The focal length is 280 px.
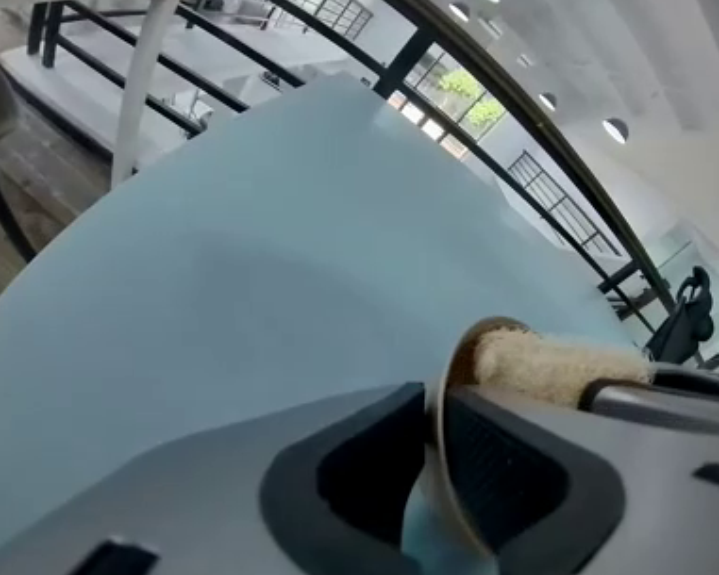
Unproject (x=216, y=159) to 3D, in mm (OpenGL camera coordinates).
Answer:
(-99, 81, -178)

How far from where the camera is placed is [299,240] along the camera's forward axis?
0.615 feet

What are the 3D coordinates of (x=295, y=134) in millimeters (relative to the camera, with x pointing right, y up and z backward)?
(-67, 142, -254)

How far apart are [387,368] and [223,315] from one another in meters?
0.094

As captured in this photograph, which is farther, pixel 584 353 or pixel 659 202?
pixel 659 202

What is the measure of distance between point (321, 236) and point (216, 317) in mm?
94

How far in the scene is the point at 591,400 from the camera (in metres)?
0.086

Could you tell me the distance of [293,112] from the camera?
27.6 centimetres

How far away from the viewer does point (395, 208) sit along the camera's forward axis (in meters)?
0.288

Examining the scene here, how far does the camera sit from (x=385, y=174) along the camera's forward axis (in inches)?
12.82

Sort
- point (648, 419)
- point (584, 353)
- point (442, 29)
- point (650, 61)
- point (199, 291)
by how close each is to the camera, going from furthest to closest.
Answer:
point (650, 61) > point (442, 29) > point (199, 291) > point (584, 353) > point (648, 419)

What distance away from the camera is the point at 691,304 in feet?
1.993

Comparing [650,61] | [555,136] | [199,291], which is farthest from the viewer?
[650,61]

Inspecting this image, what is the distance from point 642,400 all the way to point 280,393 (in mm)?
149

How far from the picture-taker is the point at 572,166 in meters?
0.722

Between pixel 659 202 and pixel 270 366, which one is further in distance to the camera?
pixel 659 202

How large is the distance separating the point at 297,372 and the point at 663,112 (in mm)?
6518

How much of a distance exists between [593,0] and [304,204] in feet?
18.473

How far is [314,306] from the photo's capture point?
166mm

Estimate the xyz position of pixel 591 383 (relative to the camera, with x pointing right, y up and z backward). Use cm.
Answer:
(9.0, -4.3, -8.9)

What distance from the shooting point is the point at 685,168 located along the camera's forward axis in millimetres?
2629

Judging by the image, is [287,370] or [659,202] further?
[659,202]

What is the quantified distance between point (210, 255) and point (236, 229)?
0.084ft
